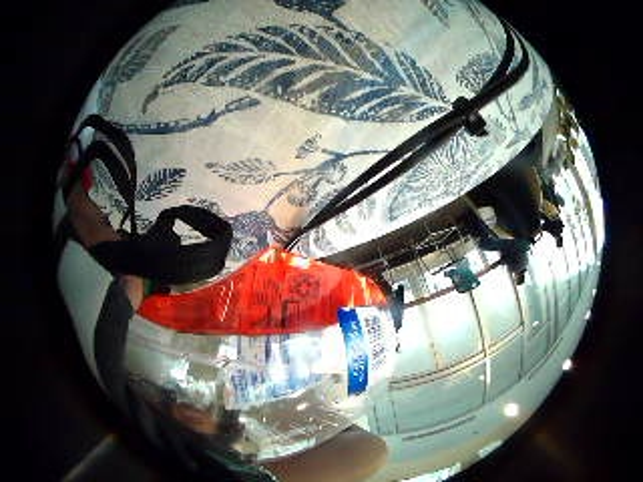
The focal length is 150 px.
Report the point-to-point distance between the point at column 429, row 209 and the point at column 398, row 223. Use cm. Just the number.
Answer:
3.3
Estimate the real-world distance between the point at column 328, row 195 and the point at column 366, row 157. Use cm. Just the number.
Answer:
2.9
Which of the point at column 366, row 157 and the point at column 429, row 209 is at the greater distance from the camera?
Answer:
point at column 429, row 209
